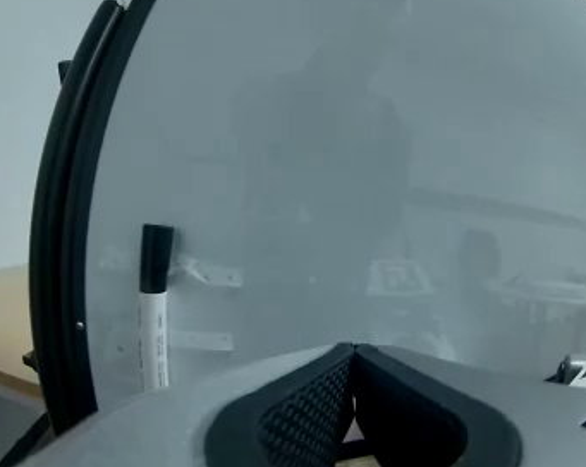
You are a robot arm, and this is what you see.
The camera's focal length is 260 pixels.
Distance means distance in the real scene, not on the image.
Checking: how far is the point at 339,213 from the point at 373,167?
Looks like 43 millimetres.
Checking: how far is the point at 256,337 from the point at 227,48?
Looks like 195 millimetres.
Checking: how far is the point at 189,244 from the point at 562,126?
Looks like 442 millimetres.
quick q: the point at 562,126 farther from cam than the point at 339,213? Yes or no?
yes
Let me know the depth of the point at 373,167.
The camera is 175 millimetres from the point at 373,167.
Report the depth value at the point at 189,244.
About 159 millimetres from the camera.
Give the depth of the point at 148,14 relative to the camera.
I'd estimate 147 millimetres.
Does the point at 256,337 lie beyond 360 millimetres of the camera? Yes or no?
no
